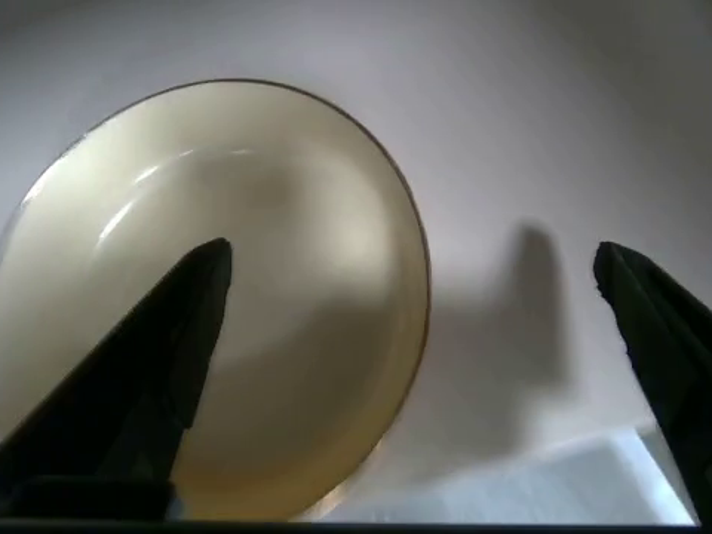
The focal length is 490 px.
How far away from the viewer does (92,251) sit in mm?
171

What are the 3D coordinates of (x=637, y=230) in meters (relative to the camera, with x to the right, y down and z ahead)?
(0.085, -0.011, 0.142)

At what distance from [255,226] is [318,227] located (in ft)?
0.071

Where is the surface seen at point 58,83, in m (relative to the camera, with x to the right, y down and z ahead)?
(-0.129, -0.080, 0.217)

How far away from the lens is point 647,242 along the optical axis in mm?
140

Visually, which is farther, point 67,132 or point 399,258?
point 67,132

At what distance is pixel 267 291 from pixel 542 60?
0.124m

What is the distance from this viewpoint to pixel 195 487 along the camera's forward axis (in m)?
0.149

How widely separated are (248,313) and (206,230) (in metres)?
0.032

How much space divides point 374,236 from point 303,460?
74 millimetres

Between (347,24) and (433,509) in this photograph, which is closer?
(433,509)

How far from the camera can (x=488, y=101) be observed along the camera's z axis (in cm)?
16.7

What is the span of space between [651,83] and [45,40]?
0.824ft

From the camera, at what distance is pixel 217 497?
0.146 metres

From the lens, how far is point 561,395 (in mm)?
135

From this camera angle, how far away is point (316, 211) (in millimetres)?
167

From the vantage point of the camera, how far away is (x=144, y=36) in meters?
0.215

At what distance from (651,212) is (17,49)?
0.271 meters

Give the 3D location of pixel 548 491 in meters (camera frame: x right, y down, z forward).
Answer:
(0.052, 0.061, 0.130)

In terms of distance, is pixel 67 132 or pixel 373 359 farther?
pixel 67 132

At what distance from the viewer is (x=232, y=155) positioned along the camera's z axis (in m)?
0.168
